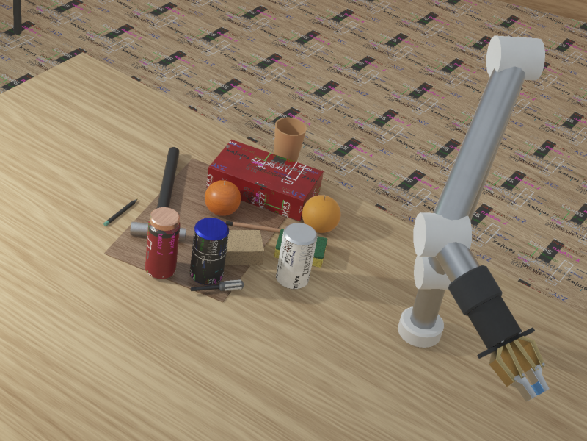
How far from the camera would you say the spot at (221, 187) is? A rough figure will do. Approximately 8 feet
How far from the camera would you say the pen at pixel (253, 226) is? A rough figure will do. Approximately 8 feet
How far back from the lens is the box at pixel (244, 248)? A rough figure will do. Approximately 7 feet
